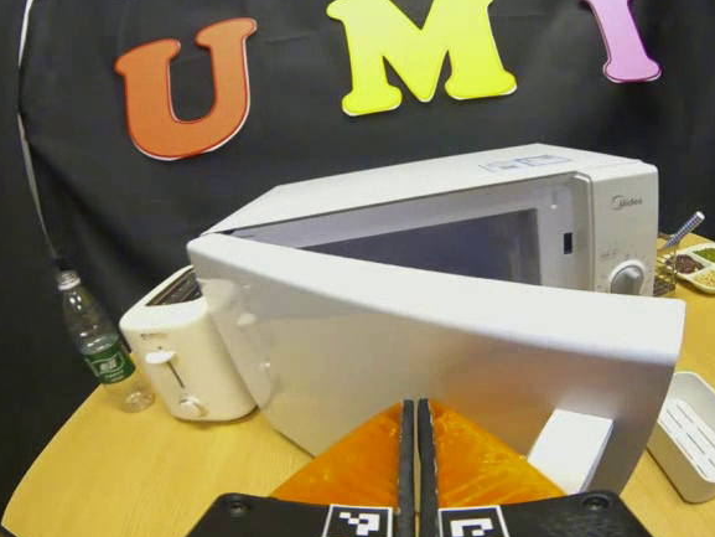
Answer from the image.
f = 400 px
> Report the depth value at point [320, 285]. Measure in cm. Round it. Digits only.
18
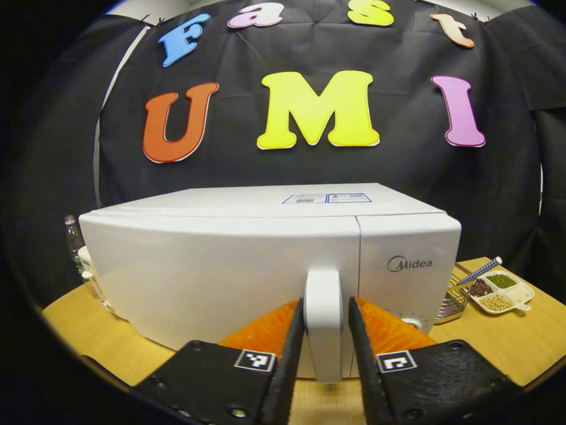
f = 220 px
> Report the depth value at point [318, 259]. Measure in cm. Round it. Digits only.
13
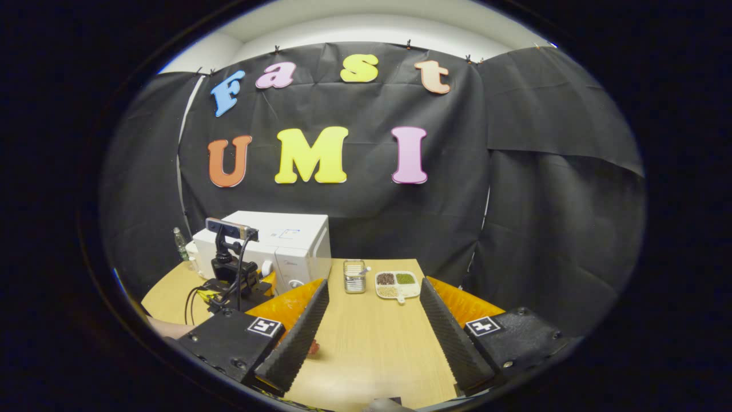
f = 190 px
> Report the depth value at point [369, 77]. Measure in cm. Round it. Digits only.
70
